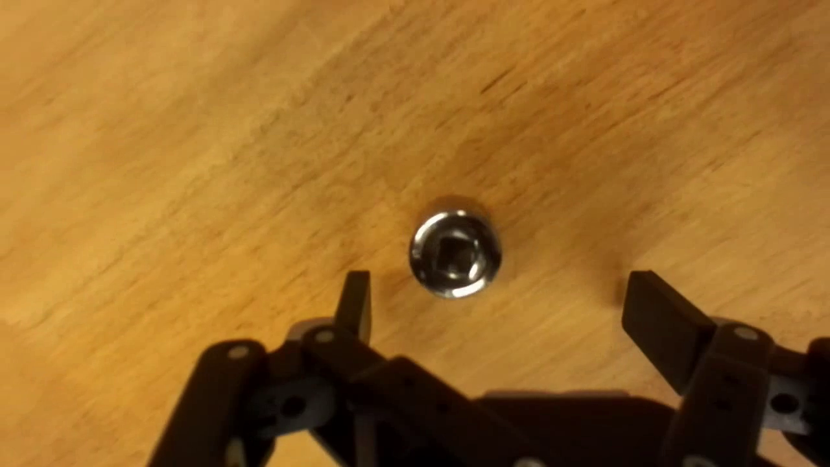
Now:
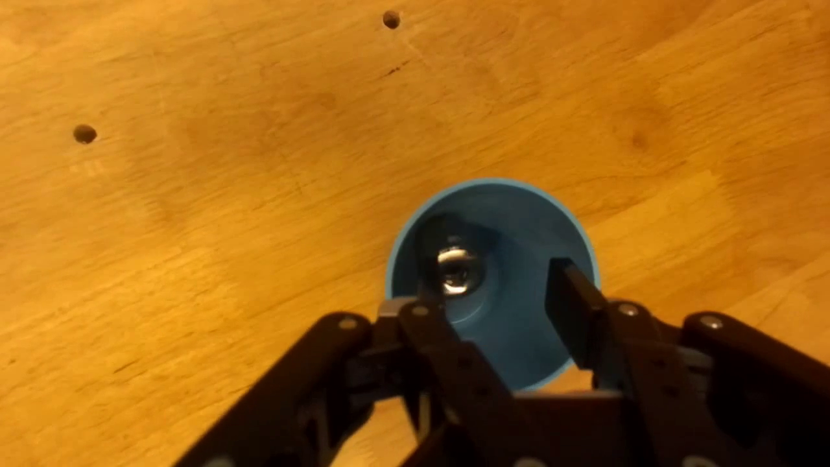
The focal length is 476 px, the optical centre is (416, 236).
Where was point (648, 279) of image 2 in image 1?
out of view
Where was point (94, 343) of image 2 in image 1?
[447, 55]
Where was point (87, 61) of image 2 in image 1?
out of view
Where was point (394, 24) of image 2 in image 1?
out of view
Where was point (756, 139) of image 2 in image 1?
out of view
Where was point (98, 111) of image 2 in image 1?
out of view
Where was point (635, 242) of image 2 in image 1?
out of view
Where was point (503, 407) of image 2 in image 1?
on the gripper
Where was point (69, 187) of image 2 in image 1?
out of view
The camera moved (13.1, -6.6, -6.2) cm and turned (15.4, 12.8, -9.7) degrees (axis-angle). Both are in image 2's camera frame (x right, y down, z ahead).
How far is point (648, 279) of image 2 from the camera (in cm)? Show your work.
Match in image 1: out of view, so can't triangulate
Estimated depth ≈ 26.7 cm
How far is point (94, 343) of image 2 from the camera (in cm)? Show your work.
Match in image 1: (447, 55)
Lens distortion: small
Corrected for the turn = (447, 55) rotated by (-15.4, -12.8, 9.7) degrees = (359, 189)
Shift in x = 359 − 94 = 265 px
Pixels from centre = 359 − 416 = -57 px
Depth = (focal length × move right − pixels from centre × move ahead) ÷ shift = (476 × 13.1 − (-57) × (-6.2)) ÷ 265 = (6235.6 − 353.4) ÷ 265 = 5882.2 ÷ 265 = 22.2 cm
